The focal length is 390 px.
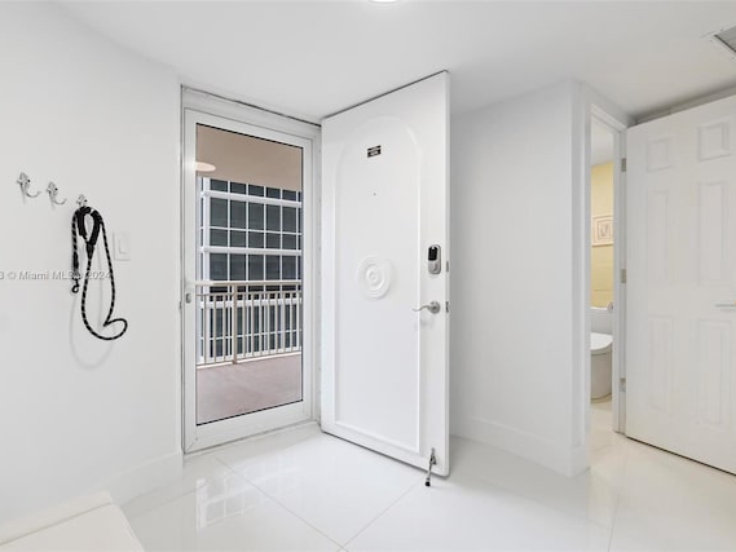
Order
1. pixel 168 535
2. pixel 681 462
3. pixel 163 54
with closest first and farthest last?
pixel 168 535
pixel 163 54
pixel 681 462

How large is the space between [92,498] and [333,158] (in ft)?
7.19

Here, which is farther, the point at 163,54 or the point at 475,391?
the point at 475,391

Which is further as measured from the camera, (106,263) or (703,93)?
(703,93)

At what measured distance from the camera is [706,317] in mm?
2307

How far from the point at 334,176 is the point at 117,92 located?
1.29 meters

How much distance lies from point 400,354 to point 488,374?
0.69m

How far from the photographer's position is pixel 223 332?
12.2ft

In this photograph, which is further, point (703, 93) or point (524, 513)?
point (703, 93)

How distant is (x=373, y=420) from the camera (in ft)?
8.03

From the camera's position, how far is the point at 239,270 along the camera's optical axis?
272 centimetres

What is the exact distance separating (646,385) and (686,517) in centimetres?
93

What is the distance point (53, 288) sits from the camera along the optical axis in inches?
64.1

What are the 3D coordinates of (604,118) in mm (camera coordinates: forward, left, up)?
(2505, -1512, 1010)

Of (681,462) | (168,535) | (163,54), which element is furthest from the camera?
(681,462)

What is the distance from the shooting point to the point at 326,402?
8.99 ft

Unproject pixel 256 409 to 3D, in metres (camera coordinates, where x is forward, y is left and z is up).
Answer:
(2.73, 0.80, -0.95)

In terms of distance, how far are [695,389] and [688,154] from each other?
4.63ft

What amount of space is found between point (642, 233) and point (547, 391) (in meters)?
1.24

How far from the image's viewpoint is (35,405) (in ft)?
5.16

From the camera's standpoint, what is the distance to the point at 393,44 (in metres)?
1.86

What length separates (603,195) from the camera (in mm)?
4085

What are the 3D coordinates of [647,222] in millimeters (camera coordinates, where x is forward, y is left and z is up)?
(2548, -1810, 344)
